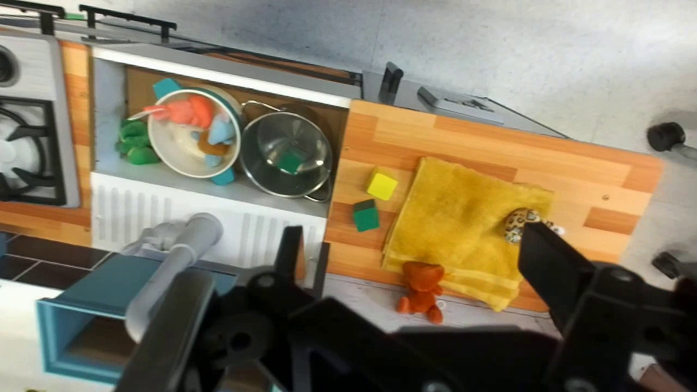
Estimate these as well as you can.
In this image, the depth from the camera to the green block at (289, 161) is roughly 0.596 meters.
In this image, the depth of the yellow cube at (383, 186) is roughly 0.503 meters.
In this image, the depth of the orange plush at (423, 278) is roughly 0.520 meters.
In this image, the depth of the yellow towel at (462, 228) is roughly 0.525 meters.
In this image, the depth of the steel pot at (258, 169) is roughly 0.571 meters.
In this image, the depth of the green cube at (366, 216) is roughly 0.526 meters.
